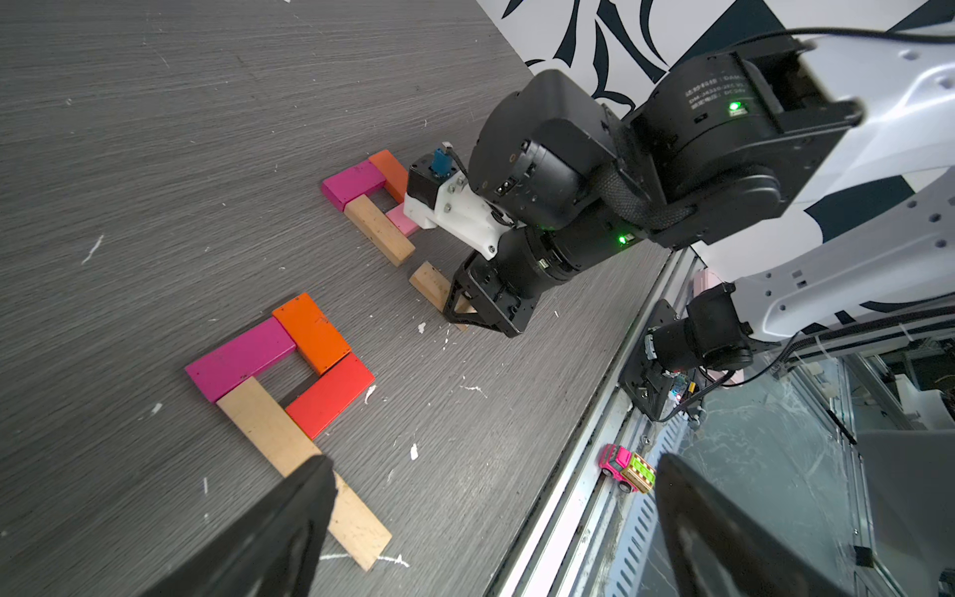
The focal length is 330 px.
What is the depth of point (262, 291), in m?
0.276
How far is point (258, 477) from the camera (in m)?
0.230
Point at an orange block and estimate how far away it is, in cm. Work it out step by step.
Position in the image: (323, 347)
Opposite edges: (287, 302), (336, 363)
Apparent span = sqrt((336 - 287)^2 + (363 - 302)^2) = 78 px
Real span: about 6.0 cm
Depth = focal length * real span / apparent span = 330 * 6.0 / 78 = 25.4 cm
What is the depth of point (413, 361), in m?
0.317
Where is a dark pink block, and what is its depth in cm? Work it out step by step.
Position in the image: (243, 357)
Opposite edges: (230, 341), (252, 376)
Apparent span = sqrt((252 - 230)^2 + (376 - 341)^2) = 41 px
Real span: about 2.9 cm
Depth = focal length * real span / apparent span = 330 * 2.9 / 41 = 23.3 cm
